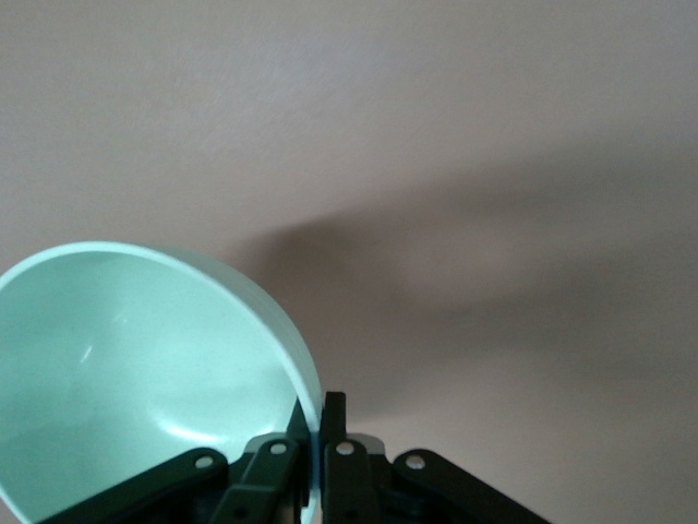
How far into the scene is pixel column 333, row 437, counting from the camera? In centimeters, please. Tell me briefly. Roughly 12.5 centimetres from the viewpoint.
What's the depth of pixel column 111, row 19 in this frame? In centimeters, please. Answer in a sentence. Pixel column 111, row 19 sits about 22.8 centimetres away.
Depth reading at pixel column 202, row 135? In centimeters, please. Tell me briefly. Somewhere near 24.1 centimetres.
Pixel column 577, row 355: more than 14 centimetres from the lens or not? Yes.
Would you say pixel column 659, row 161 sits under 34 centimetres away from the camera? Yes.
